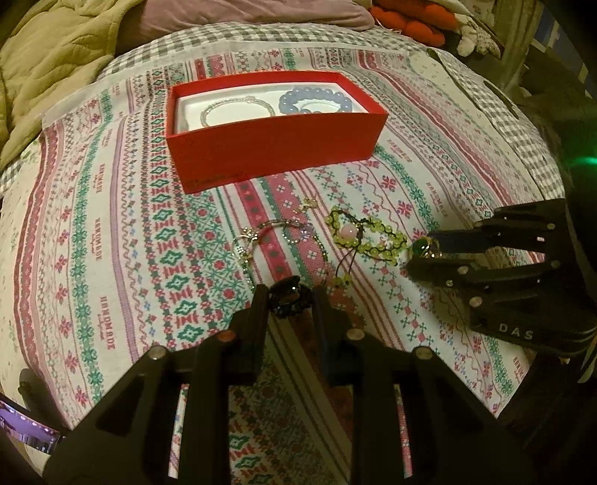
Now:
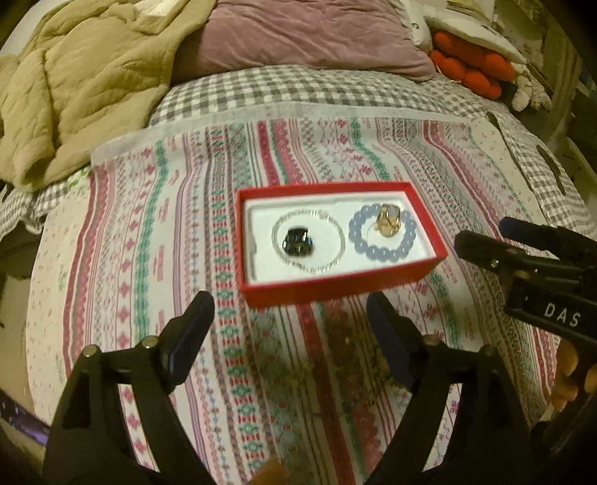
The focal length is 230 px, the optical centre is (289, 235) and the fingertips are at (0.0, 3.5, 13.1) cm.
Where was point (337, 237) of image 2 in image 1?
[267, 113]
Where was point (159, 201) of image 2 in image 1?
[103, 134]
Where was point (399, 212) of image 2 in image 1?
[332, 94]
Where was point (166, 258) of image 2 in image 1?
[106, 172]
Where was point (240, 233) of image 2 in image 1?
[172, 117]
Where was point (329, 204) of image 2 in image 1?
[260, 93]
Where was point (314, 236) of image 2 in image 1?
[244, 115]
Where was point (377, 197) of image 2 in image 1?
[309, 84]
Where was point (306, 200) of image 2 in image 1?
[236, 90]
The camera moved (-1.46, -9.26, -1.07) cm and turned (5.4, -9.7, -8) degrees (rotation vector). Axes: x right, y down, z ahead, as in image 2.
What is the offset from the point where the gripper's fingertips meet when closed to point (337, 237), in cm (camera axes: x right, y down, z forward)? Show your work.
Same point in image 1: (267, 113)
Lens distortion: too large to triangulate
Depth by eye ≈ 19.9 cm
Right of the camera ≈ 4.3 cm
Down from the camera ≈ 0.1 cm
Offset = (right, down, depth) - fingertips = (4.3, 0.1, 19.9) - (0.0, 3.5, 13.1) = (4.3, -3.4, 6.8) cm
Would closing now pinch that exact spot? no
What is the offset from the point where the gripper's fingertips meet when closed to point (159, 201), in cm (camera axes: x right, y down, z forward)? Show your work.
Same point in image 1: (103, 134)
Lens distortion: too large to triangulate
Depth by eye ≈ 25.6 cm
Right of the camera ≈ -16.4 cm
Down from the camera ≈ -4.3 cm
Offset = (right, down, depth) - fingertips = (-16.4, -4.3, 25.6) - (0.0, 3.5, 13.1) = (-16.4, -7.8, 12.5) cm
Would closing now pinch that exact spot? no
